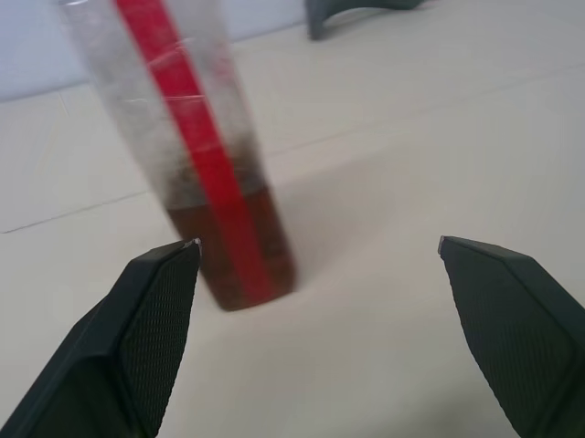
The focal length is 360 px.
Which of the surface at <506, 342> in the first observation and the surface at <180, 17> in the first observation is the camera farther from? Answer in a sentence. The surface at <180, 17> in the first observation is further.
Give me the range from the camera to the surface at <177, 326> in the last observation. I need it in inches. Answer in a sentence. That's 3.3 inches.
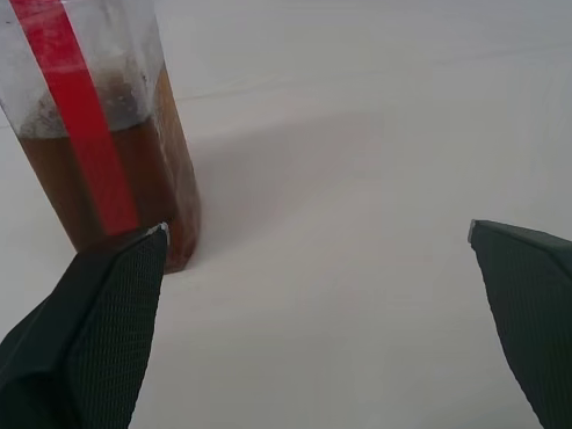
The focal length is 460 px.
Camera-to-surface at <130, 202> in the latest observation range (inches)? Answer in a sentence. It's about 5.8 inches away.
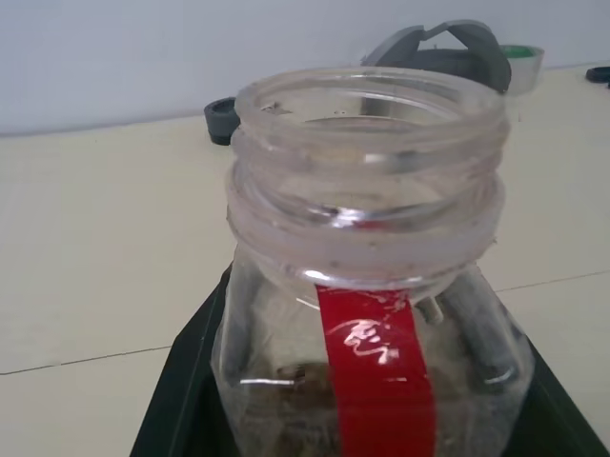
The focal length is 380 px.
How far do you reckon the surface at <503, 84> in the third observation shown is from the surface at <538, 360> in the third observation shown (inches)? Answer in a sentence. The distance is about 17.8 inches.
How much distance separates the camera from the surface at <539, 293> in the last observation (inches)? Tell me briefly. Roughly 8.3 inches from the viewpoint.
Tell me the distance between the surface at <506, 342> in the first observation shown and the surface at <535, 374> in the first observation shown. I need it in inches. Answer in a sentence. My estimate is 0.3 inches.
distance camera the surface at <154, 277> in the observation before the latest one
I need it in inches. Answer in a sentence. That's 3.7 inches.
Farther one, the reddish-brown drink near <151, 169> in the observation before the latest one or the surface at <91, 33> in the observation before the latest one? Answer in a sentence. The reddish-brown drink near <151, 169> in the observation before the latest one is farther.
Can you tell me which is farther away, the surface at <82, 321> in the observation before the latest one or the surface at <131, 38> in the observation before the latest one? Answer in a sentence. It's the surface at <131, 38> in the observation before the latest one.
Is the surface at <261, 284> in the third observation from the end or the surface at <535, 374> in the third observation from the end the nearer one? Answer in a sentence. That would be the surface at <535, 374> in the third observation from the end.
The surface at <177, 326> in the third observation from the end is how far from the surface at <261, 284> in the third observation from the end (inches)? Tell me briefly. Somewhere around 3.4 inches.
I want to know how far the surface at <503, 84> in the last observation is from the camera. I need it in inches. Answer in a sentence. Its depth is about 17.1 inches.
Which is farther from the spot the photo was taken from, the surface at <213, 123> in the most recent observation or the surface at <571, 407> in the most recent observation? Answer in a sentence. The surface at <213, 123> in the most recent observation is further away.
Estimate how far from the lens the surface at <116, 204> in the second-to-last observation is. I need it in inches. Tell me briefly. 5.8 inches or so.
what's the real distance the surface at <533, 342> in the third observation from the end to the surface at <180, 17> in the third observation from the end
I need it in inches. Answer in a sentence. They're about 5.1 inches apart.
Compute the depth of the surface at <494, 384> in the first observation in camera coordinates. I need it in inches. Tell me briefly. Roughly 3.1 inches from the viewpoint.
